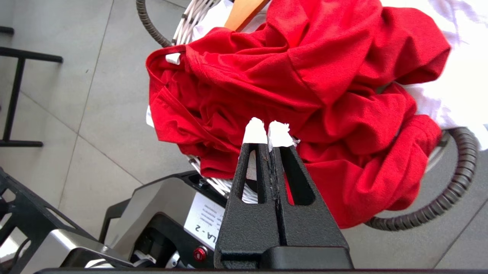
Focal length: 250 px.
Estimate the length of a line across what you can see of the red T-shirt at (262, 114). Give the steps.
Physical size ≈ 27.8 cm
Edge pixels: (151, 114), (415, 114)
Size in the image = 415 − 151 = 264 px
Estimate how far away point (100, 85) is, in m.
1.022
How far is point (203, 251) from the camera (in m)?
0.461
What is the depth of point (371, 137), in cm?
20.4
